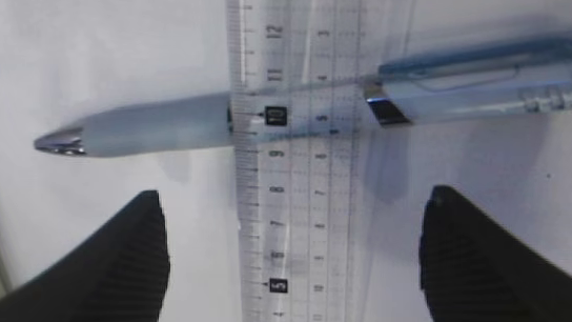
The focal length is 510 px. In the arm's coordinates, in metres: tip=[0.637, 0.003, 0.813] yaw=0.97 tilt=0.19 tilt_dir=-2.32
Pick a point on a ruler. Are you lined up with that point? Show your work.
Ruler: at (294, 72)
Spot straight below the gripper: (296, 180)
Gap right in the image ≈ -0.001 m
Gap up in the image ≈ 0.028 m
Image right, in the arm's axes = (cos(yaw), sin(yaw)) = (cos(0.97), sin(0.97)) = (0.565, 0.825)
Image up, in the arm's axes = (-sin(yaw), cos(yaw)) = (-0.825, 0.565)
Move = gap right * image right + gap up * image up = -0.001 * (0.565, 0.825) + 0.028 * (-0.825, 0.565) = (-0.024, 0.015) m
New position = tip + move = (0.637, 0.003) + (-0.024, 0.015) = (0.613, 0.018) m
Distance to move = sqrt((-0.024)^2 + 0.015^2) = 0.028 m
Lined up (within 0.02 m)? 0.028 >= 0.02, so no
